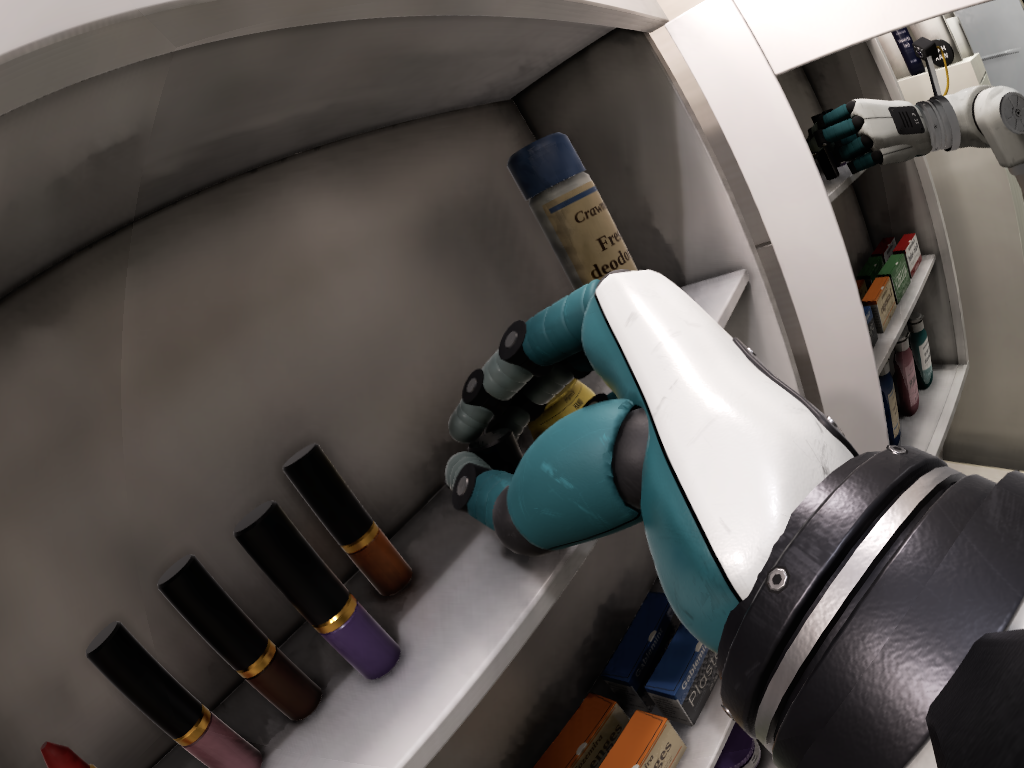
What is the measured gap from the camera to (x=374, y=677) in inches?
6.09

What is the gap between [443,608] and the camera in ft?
0.588

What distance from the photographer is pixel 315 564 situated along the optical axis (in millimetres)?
148

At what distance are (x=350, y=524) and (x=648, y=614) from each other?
0.242 m

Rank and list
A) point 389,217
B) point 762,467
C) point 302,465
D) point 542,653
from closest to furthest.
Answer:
point 762,467, point 302,465, point 389,217, point 542,653

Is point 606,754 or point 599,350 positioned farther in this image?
point 606,754

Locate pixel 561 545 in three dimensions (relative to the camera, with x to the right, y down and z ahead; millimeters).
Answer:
(12, 41, 120)

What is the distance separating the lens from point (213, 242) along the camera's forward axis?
0.700 feet

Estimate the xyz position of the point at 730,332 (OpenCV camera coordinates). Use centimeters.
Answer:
(18.8, -4.4, 39.8)

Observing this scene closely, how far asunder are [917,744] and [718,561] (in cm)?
4.2

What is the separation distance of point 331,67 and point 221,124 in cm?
5.4

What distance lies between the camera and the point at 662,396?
9.4 centimetres

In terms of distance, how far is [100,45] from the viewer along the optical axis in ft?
0.217

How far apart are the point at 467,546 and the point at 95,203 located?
0.222 metres

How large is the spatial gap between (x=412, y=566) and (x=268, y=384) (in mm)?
113

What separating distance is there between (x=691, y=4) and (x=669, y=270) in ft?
1.183

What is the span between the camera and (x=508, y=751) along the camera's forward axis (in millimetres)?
283

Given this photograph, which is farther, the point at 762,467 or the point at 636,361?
the point at 636,361

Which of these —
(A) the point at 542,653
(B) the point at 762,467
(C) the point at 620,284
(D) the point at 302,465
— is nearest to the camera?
(B) the point at 762,467

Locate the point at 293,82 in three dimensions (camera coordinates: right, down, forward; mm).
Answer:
(-93, -128, 170)

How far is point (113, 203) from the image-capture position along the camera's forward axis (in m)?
0.157

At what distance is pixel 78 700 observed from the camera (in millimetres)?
129
